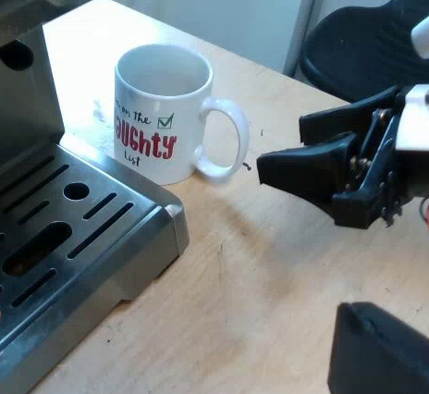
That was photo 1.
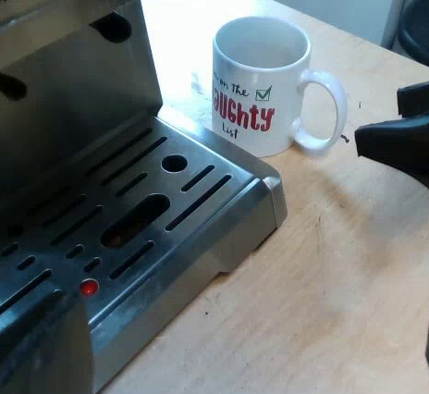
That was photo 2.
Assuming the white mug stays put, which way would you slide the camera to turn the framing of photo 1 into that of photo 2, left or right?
left
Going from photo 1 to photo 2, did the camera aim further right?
no
